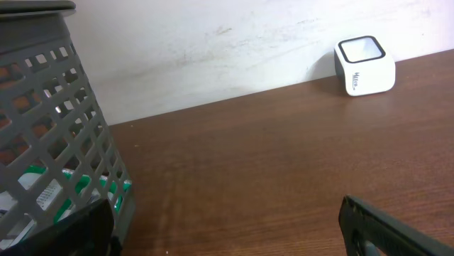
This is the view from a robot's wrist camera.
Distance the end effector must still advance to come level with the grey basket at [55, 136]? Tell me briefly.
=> I'd say 11.7 centimetres.
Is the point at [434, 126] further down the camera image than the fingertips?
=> No.
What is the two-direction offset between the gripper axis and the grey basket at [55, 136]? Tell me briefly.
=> Go 16.0 centimetres to the left and 2.8 centimetres down.
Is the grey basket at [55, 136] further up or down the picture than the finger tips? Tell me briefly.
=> The grey basket at [55, 136] is further up in the picture.
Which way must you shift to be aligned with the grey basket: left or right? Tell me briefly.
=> Left for the grey basket.
